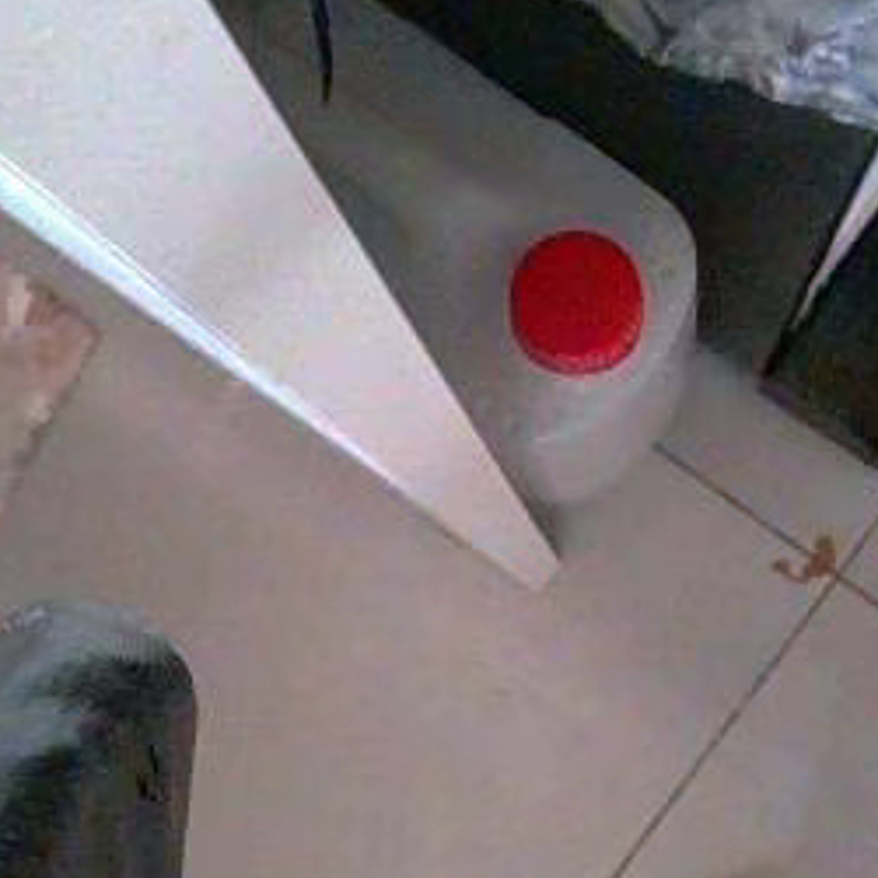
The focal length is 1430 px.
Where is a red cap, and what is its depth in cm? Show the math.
Position in the image: (578, 288)
Edges: (577, 232), (577, 372)
Size in the image = 372 - 232 = 140 px
Actual size: about 4.3 cm
Distance = focal length * actual size / size in the image = 1430 * 4.3 / 140 = 43.9 cm
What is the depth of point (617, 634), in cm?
67.4
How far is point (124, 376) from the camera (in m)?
0.723
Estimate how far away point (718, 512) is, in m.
0.670
